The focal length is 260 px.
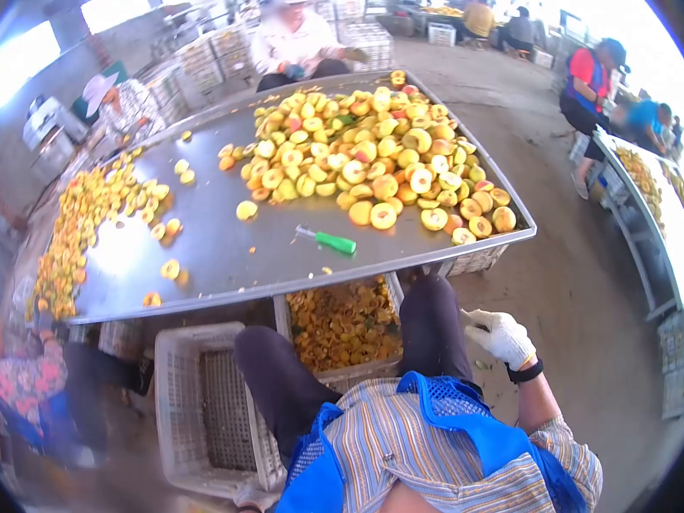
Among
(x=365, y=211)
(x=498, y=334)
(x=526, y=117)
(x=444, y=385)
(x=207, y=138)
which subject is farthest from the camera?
(x=526, y=117)

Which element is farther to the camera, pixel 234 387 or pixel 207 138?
pixel 207 138

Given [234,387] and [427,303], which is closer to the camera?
[427,303]

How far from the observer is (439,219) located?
0.636m

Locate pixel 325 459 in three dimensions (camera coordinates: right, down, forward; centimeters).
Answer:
(-1.7, 24.6, 24.8)

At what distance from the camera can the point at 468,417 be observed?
24.5 cm

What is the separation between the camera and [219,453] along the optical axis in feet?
2.289

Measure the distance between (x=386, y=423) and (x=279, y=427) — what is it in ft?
0.808

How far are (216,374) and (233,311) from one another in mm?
273

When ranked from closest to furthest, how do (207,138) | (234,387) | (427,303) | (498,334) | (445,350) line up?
1. (498,334)
2. (445,350)
3. (427,303)
4. (234,387)
5. (207,138)

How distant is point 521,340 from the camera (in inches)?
13.78

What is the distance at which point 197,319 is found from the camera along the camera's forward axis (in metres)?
0.997

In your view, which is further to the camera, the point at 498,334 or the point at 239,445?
the point at 239,445

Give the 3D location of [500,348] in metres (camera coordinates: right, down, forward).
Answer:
(0.269, 0.155, 0.364)

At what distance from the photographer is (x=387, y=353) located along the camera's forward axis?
720mm

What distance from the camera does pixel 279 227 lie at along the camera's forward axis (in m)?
0.701

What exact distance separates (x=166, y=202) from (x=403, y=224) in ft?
2.914

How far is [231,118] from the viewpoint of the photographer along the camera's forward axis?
110.3 centimetres

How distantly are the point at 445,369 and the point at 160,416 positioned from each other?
82.9 cm

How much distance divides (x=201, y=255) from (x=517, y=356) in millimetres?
803

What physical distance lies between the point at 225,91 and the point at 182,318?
2192 millimetres

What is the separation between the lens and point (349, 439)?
11.14 inches

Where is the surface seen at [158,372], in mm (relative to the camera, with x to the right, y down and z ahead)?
(-587, 380, 634)
